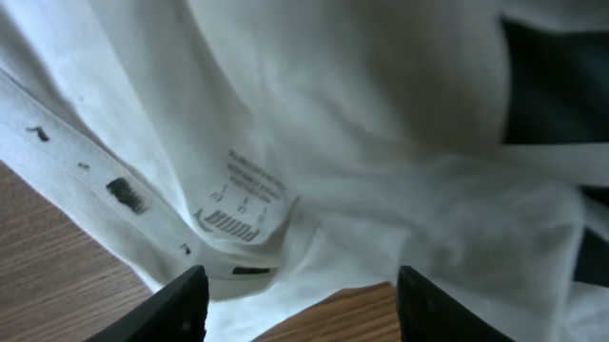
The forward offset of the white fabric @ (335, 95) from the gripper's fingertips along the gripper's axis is 5.4 cm.
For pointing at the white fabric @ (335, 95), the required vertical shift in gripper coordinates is up.
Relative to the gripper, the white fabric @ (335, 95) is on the right.
